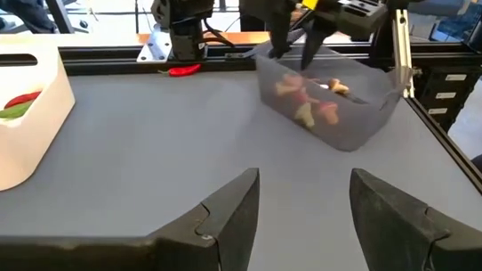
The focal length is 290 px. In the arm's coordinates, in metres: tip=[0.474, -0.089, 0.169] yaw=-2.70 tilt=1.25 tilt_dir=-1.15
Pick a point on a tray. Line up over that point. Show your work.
Tray: at (349, 120)
Going straight down, the gripper lands: below the image
Offset right in the image ≈ 0.077 m
Offset up in the image ≈ 0.197 m
Image right, in the arm's axes = (cos(yaw), sin(yaw)) = (cos(-2.70), sin(-2.70)) = (-0.904, -0.427)
Image up, in the arm's axes = (-sin(yaw), cos(yaw)) = (0.427, -0.904)
Move = offset right × image right + offset up × image up = 0.077 × (-0.904, -0.427) + 0.197 × (0.427, -0.904) = (0.015, -0.211) m
New position = tip + move = (0.474, -0.089) + (0.015, -0.211) = (0.489, -0.300) m
Distance to move = √(0.015² + (-0.211)²) = 0.212 m
Lined up already (within 0.02 m)? 0.212 ≥ 0.02, so no
